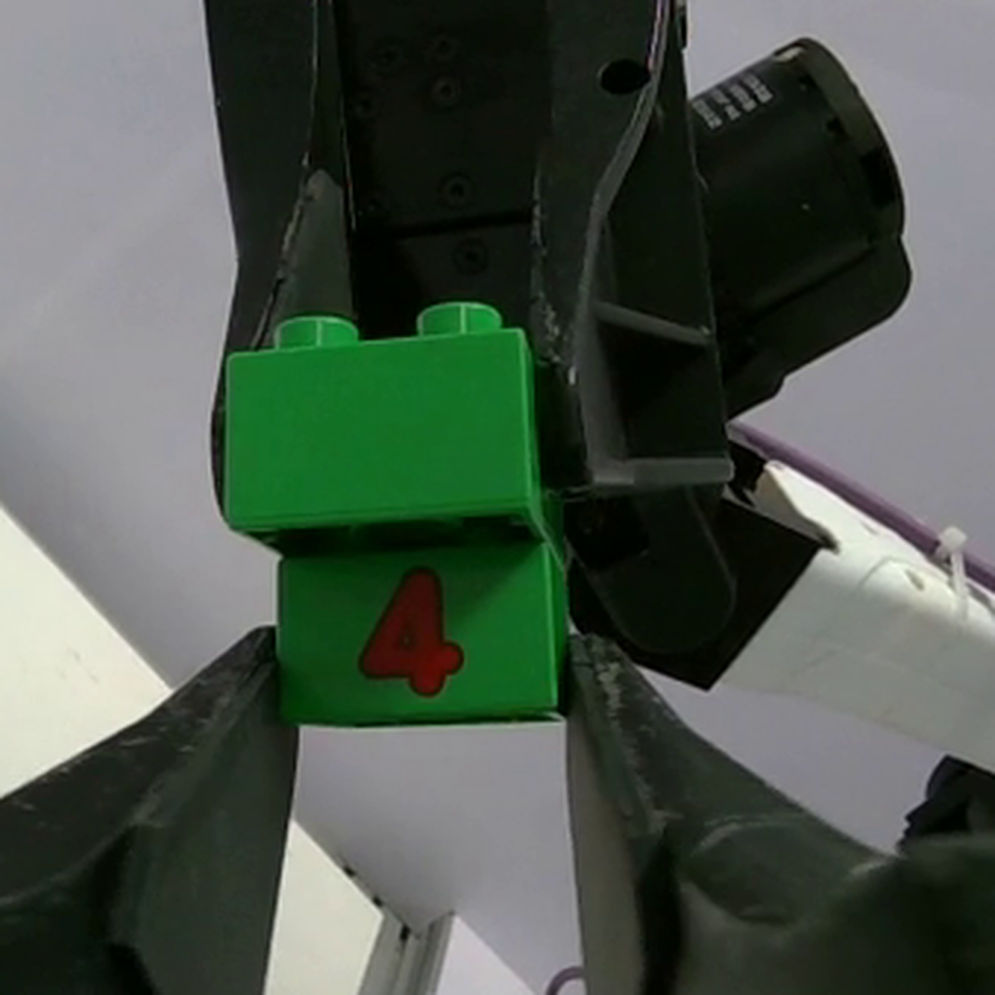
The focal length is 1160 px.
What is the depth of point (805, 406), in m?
0.70
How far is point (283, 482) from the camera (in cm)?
11.9
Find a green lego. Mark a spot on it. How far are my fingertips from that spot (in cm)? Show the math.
Where the fingertips would meet: at (429, 657), depth ≈ 14.9 cm
Green lego: at (444, 632), depth ≈ 13.0 cm
Ahead = object depth - fingertip depth = 13.0 - 14.9 = -1.9 cm
Right of the fingertips ≈ 0.2 cm
Down from the fingertips ≈ -0.5 cm
Distance = √(ahead² + right² + down²) = √((-1.9)² + 0.2² + (-0.5)²) = 2.0 cm
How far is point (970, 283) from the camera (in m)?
0.67
